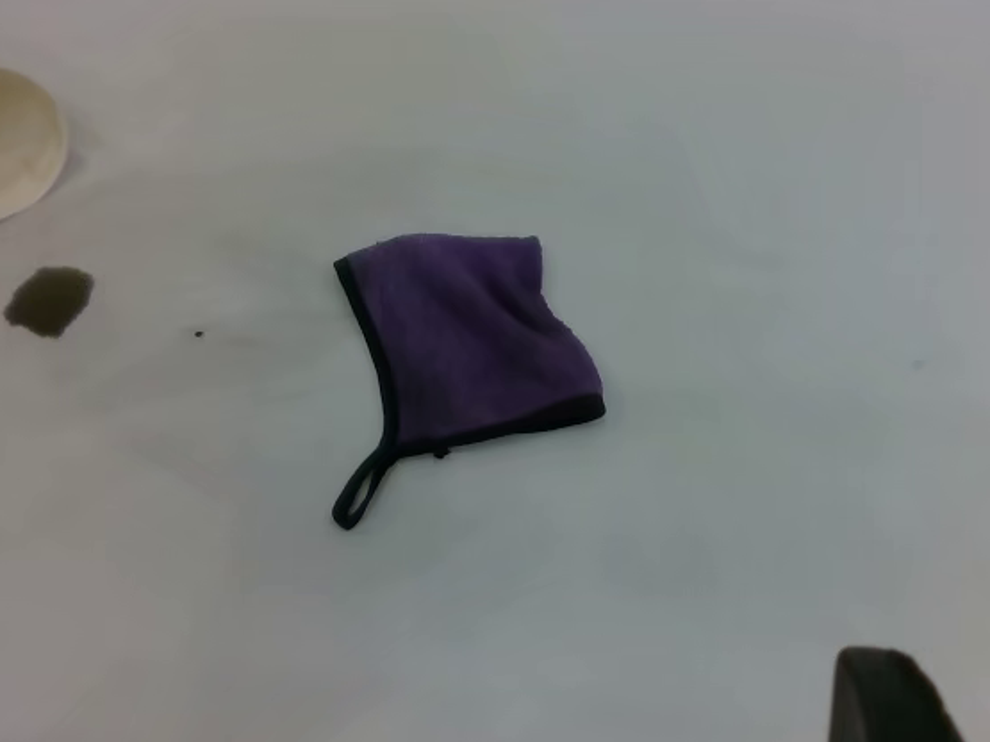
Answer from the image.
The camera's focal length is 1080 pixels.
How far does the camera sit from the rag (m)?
0.559 m
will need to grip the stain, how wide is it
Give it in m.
0.041 m
